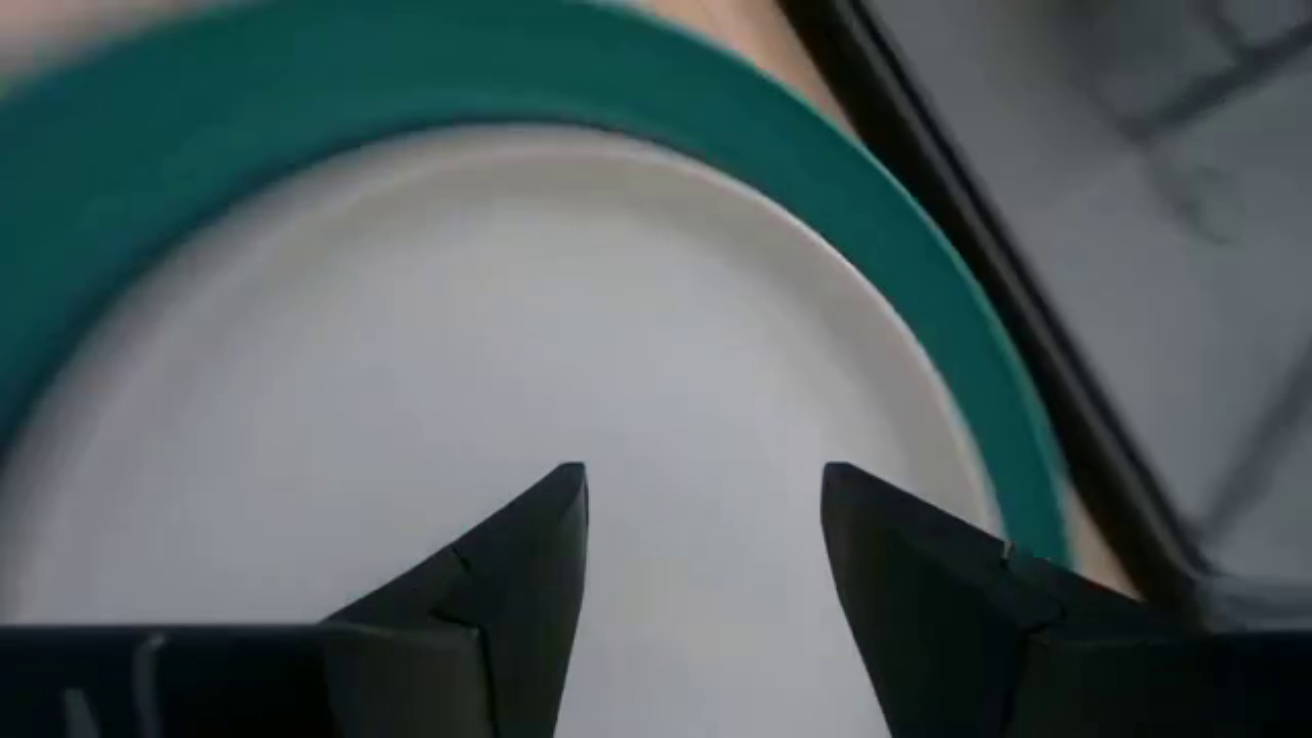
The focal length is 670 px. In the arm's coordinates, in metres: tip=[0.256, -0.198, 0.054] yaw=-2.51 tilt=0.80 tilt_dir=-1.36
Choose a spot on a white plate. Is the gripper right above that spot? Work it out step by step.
White plate: pixel (517, 357)
Where the gripper would land: (606, 523)
Gap right in the picture ~ -0.024 m
Gap up in the picture ~ 0.037 m
Picture right, in the arm's axes = (cos(yaw), sin(yaw)) = (cos(-2.51), sin(-2.51)) = (-0.807, -0.590)
Picture up, in the arm's axes = (-sin(yaw), cos(yaw)) = (0.590, -0.807)
Move = gap right * picture right + gap up * picture up = -0.024 * (-0.807, -0.590) + 0.037 * (0.590, -0.807) = (0.041, -0.016) m
Target = tip + move = (0.256, -0.198) + (0.041, -0.016) = (0.297, -0.214) m
Length of the move = sqrt(0.041**2 + (-0.016)**2) = 0.044 m
Lined up (within 0.02 m)? 0.044 >= 0.02, so no
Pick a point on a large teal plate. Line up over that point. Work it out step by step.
Large teal plate: pixel (167, 126)
Where the gripper would land: (606, 523)
Gap right in the picture ~ -0.098 m
Gap up in the picture ~ 0.068 m
Picture right, in the arm's axes = (cos(yaw), sin(yaw)) = (cos(-2.51), sin(-2.51)) = (-0.807, -0.590)
Picture up, in the arm's axes = (-sin(yaw), cos(yaw)) = (0.590, -0.807)
Move = gap right * picture right + gap up * picture up = -0.098 * (-0.807, -0.590) + 0.068 * (0.590, -0.807) = (0.119, 0.003) m
Target = tip + move = (0.256, -0.198) + (0.119, 0.003) = (0.375, -0.195) m
Length of the move = sqrt(0.119**2 + 0.003**2) = 0.119 m
Already lined up (within 0.02 m)? 0.119 >= 0.02, so no
